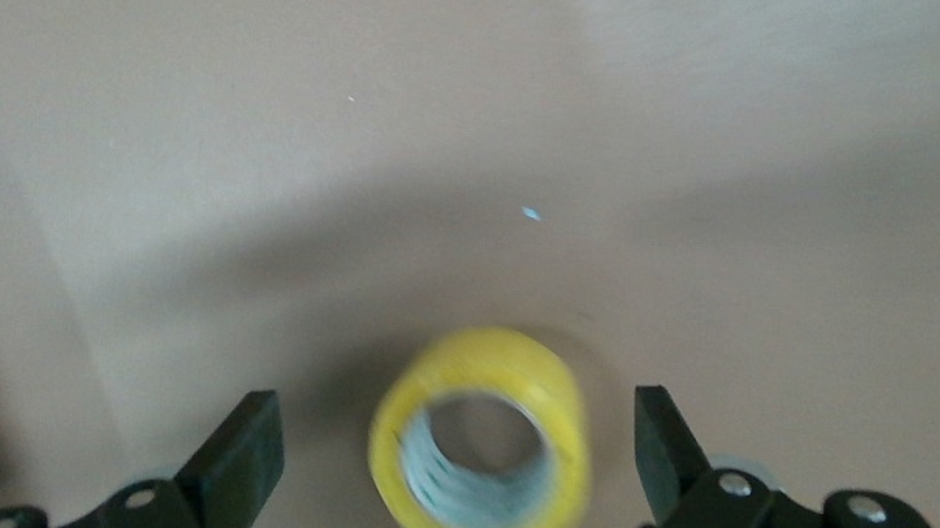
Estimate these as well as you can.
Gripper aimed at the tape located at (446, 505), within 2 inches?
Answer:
no
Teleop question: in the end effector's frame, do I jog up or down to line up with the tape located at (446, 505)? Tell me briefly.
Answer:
You'd move down.
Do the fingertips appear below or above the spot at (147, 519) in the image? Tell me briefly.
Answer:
The fingertips appear above the spot at (147, 519) in the image.
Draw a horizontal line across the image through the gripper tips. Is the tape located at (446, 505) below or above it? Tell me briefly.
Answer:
The tape located at (446, 505) appears below the gripper tips in the image.
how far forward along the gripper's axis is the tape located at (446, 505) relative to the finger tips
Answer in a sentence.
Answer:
The forward distance from the fingertips along the approach axis to the tape located at (446, 505) is 13 centimetres.
